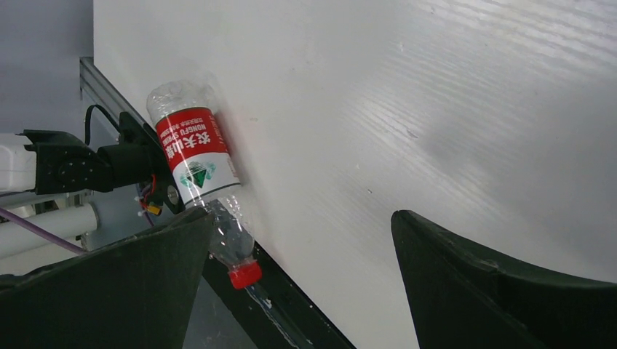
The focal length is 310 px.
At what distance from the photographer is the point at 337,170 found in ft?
0.877

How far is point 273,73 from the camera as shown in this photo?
0.292 meters

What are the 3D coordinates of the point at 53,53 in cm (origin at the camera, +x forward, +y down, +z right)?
(57.5, -22.2, -46.8)

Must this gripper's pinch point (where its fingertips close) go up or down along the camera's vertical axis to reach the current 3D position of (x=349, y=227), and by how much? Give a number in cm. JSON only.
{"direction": "down", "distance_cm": 2.9}

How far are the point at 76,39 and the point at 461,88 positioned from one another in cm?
68.2

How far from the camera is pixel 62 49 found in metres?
0.579

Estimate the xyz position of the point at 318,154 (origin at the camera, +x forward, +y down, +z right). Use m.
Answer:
(0.278, -0.016, 0.011)

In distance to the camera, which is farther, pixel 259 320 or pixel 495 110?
pixel 259 320

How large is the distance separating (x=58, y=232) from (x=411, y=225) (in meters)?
0.857

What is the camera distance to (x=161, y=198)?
0.489m

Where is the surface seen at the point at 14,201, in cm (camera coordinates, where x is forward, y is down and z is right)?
(62.9, 5.7, -59.0)

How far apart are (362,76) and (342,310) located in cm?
21.3

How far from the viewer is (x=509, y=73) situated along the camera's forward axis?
17.6 centimetres

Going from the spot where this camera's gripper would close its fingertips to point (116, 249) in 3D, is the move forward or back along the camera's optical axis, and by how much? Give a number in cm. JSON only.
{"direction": "back", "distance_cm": 6.2}

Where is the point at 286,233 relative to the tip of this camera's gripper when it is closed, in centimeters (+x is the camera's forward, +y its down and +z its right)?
(17.8, 4.4, -1.8)

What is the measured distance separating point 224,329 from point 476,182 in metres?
0.411

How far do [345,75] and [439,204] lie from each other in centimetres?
11.9

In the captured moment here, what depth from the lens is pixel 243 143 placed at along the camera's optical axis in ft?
1.119

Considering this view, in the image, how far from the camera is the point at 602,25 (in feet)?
0.488

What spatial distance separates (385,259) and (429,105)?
0.126m

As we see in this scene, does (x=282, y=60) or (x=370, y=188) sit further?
(x=282, y=60)

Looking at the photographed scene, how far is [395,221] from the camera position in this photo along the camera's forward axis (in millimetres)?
147

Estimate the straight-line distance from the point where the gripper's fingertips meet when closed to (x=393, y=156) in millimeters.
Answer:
111

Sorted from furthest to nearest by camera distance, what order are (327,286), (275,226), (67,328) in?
1. (275,226)
2. (327,286)
3. (67,328)

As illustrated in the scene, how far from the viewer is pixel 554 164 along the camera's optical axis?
0.171 meters

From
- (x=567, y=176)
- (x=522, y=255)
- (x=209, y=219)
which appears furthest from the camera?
(x=522, y=255)

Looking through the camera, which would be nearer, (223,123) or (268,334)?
(223,123)
